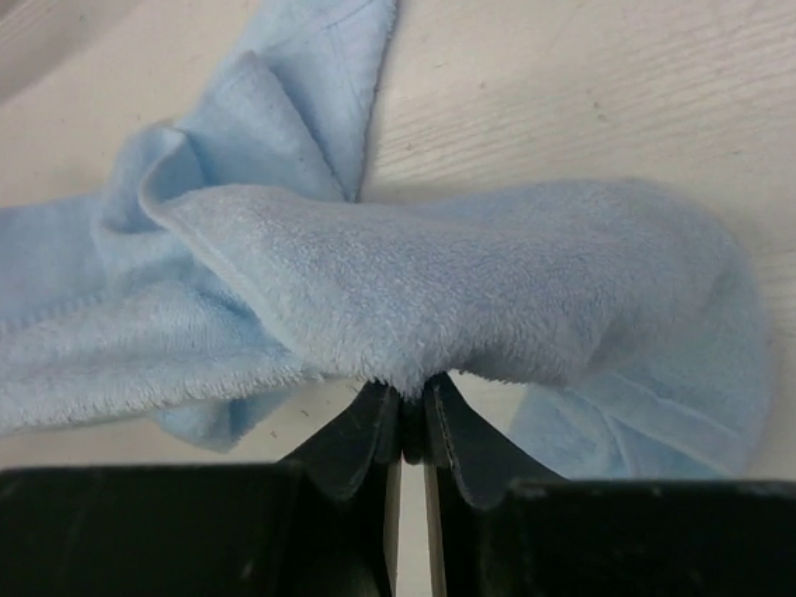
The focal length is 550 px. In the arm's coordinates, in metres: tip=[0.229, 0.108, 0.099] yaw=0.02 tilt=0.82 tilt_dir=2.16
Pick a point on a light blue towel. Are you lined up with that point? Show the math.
Light blue towel: pixel (555, 290)
Spot straight below the gripper: (525, 310)
Offset right in the picture ≈ 0.029 m
Offset up in the picture ≈ 0.021 m
Picture right, in the arm's axes = (cos(yaw), sin(yaw)) = (cos(0.02), sin(0.02)) = (1.000, 0.020)
Picture up, in the arm's axes = (-sin(yaw), cos(yaw)) = (-0.020, 1.000)
Move = offset right · picture right + offset up · picture up = 0.029 · (1.000, 0.020) + 0.021 · (-0.020, 1.000) = (0.029, 0.022) m
New position = tip + move = (0.229, 0.108) + (0.029, 0.022) = (0.258, 0.130) m
Length of the move = √(0.029² + 0.022²) = 0.036 m
Lined up (within 0.02 m)? 0.036 ≥ 0.02, so no
